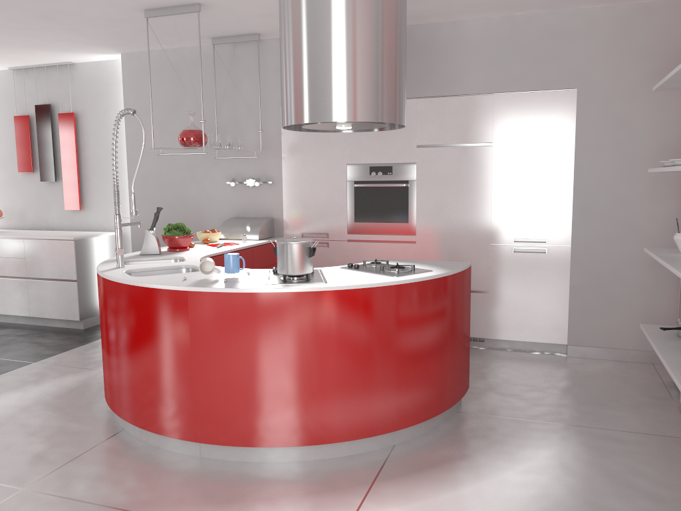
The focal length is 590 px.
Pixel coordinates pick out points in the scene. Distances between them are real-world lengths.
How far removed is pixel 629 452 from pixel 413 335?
4.04 ft

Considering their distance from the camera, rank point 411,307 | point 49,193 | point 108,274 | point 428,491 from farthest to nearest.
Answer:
point 49,193 > point 108,274 > point 411,307 > point 428,491

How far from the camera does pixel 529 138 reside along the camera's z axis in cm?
450

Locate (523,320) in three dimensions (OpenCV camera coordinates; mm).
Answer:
(1455, 515, 4682)

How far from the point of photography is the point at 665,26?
4.12m

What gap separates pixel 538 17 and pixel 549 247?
172cm

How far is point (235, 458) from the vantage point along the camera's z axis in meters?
2.93

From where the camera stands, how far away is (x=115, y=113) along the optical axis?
5.95 m

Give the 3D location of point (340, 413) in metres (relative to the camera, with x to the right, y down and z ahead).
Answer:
(0.00, 0.78, 2.90)

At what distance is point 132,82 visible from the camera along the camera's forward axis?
560 centimetres

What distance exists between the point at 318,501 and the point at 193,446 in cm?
79

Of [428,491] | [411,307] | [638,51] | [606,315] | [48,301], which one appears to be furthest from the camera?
[48,301]

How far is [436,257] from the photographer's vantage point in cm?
485

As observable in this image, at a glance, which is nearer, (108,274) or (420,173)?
(108,274)

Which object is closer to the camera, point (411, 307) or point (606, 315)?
point (411, 307)

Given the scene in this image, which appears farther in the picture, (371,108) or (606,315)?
(606,315)

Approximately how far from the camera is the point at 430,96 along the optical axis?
470cm

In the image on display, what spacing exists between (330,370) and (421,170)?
2.42 meters

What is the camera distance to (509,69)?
14.7 feet

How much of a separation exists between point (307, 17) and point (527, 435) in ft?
7.95

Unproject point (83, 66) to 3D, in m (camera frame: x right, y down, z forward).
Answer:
(-2.62, -1.93, 6.01)

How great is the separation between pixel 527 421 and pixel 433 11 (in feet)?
9.59

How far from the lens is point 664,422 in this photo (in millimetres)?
3345
